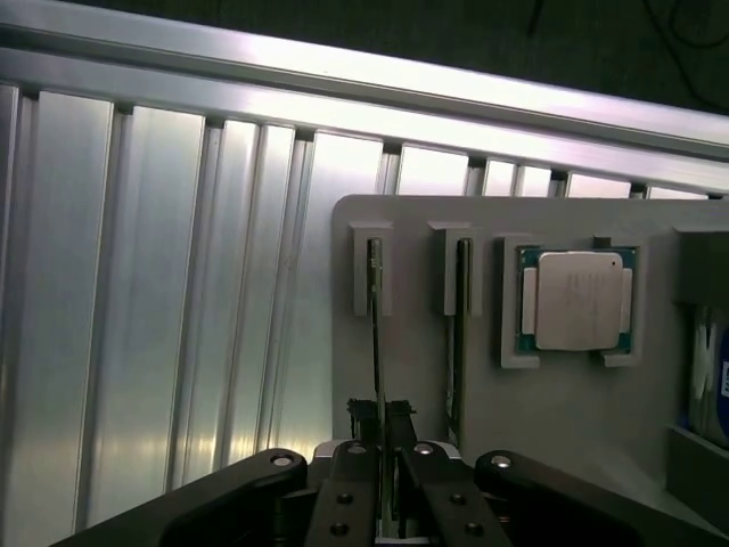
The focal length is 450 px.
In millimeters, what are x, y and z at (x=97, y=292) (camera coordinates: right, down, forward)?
(-119, 6, 199)

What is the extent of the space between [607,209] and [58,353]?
10.15 inches

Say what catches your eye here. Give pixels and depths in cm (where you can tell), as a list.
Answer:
- ram (376, 342)
- grey holder (423, 238): 19.8 cm
- silver-topped CPU (580, 299): 19.0 cm

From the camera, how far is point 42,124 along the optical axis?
7.55 inches

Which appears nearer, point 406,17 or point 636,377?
point 636,377

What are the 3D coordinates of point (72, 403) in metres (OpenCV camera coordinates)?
(-0.133, 0.057, 0.202)

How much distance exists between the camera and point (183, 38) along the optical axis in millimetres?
191

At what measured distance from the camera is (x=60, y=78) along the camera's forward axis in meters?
0.19

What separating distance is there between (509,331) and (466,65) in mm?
994

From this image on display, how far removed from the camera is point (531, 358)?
0.19 metres

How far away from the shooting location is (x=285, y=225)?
7.95 inches

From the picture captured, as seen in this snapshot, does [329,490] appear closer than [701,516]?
Yes

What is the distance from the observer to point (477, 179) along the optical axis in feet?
0.68

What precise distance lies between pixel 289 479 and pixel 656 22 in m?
1.37

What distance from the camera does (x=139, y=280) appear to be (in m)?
0.20

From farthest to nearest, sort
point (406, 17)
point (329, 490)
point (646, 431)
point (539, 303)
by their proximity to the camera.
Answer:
point (406, 17) > point (646, 431) > point (539, 303) > point (329, 490)

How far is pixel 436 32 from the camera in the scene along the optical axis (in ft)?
3.34

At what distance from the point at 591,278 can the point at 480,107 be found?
90 mm
